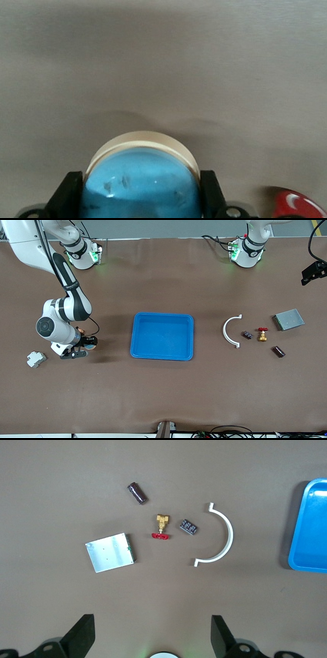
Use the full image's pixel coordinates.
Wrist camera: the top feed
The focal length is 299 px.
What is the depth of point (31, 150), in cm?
20.7
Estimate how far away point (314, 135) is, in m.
0.19
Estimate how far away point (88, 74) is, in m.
0.19
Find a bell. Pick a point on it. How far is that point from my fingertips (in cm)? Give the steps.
Where the fingertips would meet: at (140, 183), depth ≈ 16.4 cm
Bell: at (141, 201), depth ≈ 12.4 cm
Forward = object depth - fingertip depth = 12.4 - 16.4 = -4.0 cm
Right of the fingertips ≈ 0.3 cm
Down from the fingertips ≈ -0.7 cm
Distance = √(forward² + right² + down²) = √((-4.0)² + 0.3² + (-0.7)²) = 4.1 cm
